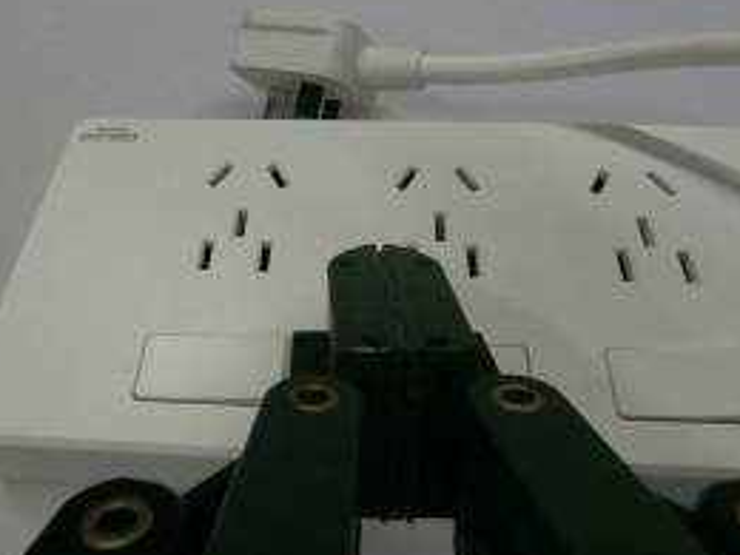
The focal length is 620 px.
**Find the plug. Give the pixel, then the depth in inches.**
(303, 61), 6.1 inches

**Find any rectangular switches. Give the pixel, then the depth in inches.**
(197, 368), 4.5 inches

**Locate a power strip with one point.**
(155, 268)

